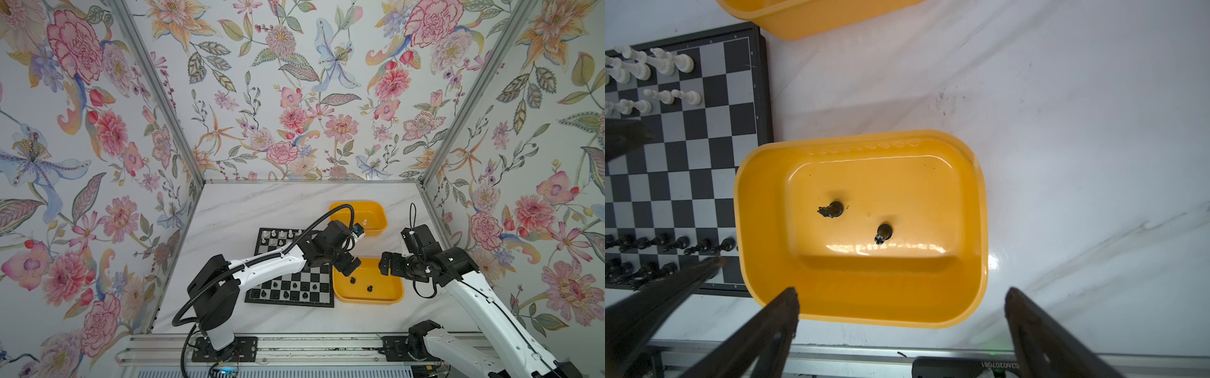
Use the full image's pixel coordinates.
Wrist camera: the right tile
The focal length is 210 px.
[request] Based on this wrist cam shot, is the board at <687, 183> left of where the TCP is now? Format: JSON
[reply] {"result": true}
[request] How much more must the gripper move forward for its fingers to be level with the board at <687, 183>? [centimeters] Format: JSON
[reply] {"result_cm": 18.8}
